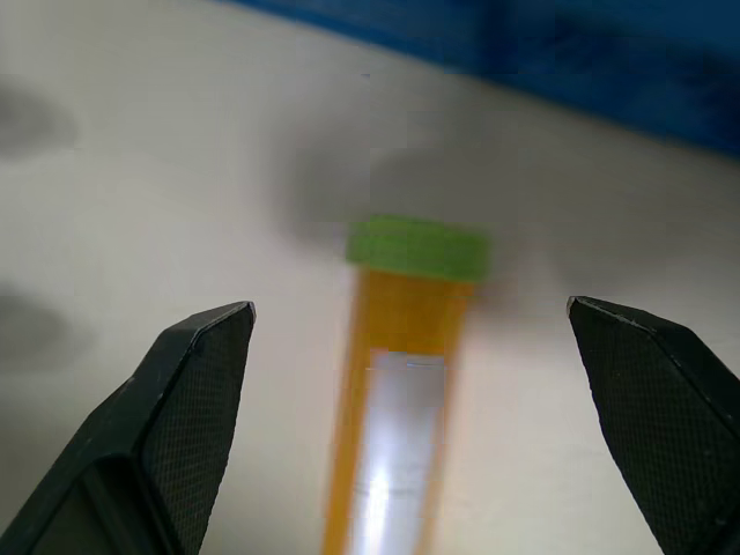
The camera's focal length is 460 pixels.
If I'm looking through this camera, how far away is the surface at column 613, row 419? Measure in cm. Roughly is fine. Maybe 8cm.
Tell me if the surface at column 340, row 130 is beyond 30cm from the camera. No.
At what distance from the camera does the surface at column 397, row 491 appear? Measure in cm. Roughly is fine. Around 11cm.
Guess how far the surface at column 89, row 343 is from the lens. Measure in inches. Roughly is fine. It's 6in away.
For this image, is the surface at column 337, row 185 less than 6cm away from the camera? No.
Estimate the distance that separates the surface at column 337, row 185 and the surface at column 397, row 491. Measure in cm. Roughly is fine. I get 9cm.
